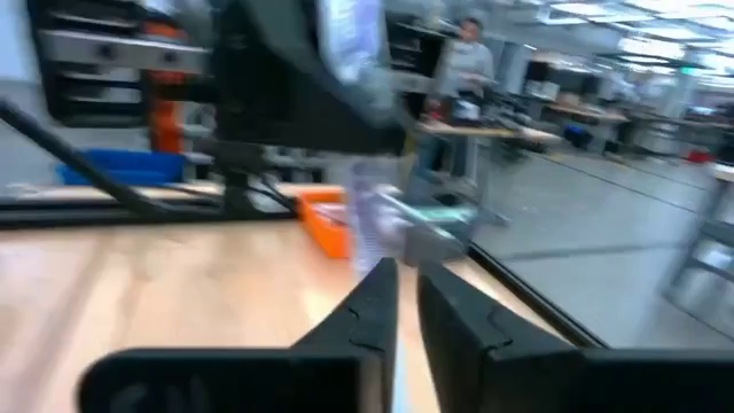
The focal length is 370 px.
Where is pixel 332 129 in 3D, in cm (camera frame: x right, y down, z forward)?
(-1.2, -2.7, 12.6)

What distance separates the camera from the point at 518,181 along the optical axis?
445.6cm

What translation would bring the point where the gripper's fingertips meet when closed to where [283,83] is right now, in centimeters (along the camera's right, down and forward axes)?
(-4.2, -6.5, 2.9)

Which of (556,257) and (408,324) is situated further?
(556,257)

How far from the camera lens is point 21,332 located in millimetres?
357

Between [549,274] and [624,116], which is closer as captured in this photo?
[549,274]

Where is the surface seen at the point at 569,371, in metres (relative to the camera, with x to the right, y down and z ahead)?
(0.021, 0.017, 0.037)

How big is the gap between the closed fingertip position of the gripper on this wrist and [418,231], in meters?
0.447

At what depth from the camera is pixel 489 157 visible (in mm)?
3111

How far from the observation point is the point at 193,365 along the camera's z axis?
0.113 feet

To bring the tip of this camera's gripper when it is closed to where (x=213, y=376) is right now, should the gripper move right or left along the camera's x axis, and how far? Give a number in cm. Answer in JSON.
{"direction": "left", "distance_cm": 2.5}

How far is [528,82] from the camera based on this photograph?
4.723 metres

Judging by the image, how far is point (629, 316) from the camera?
81.96 inches

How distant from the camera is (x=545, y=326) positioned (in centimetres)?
47.5

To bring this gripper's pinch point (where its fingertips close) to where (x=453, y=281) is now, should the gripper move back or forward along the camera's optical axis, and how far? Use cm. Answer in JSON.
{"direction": "back", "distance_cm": 2.3}

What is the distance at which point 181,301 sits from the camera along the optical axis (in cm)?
43.1

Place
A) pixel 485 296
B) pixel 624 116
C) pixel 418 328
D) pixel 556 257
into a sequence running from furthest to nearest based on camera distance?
1. pixel 624 116
2. pixel 556 257
3. pixel 418 328
4. pixel 485 296

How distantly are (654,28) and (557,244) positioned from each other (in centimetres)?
389.3

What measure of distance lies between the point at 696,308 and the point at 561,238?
962mm

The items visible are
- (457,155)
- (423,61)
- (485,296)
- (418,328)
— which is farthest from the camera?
(457,155)

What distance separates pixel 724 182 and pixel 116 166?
348.7 cm

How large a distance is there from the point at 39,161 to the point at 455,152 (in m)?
3.528

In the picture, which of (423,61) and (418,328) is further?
(418,328)

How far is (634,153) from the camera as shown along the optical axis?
5.215m

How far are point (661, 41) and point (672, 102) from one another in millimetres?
824

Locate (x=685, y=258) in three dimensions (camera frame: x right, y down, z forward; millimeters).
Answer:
(1924, 307, 2225)

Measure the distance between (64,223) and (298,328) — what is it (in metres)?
0.406
